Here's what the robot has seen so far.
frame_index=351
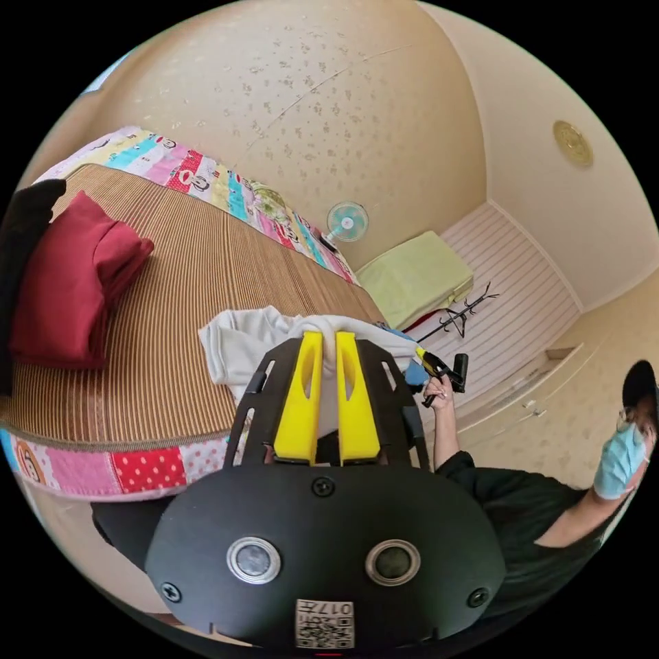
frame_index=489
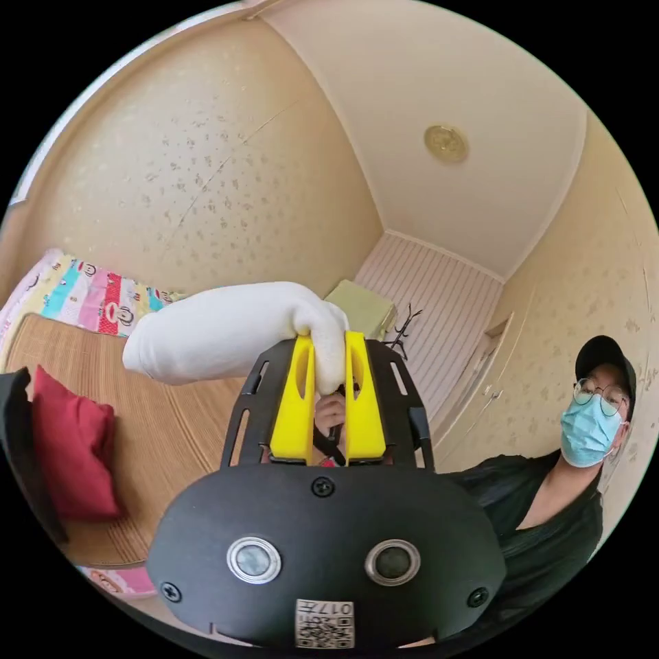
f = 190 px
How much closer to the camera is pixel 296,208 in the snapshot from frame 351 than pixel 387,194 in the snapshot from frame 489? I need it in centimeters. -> 67 centimeters
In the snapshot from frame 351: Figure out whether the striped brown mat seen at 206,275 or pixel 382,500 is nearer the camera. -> pixel 382,500
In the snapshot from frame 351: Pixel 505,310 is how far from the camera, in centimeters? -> ~185 centimeters
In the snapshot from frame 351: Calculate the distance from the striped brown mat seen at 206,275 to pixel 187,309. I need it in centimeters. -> ~13 centimeters
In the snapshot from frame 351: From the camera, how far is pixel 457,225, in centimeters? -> ~217 centimeters
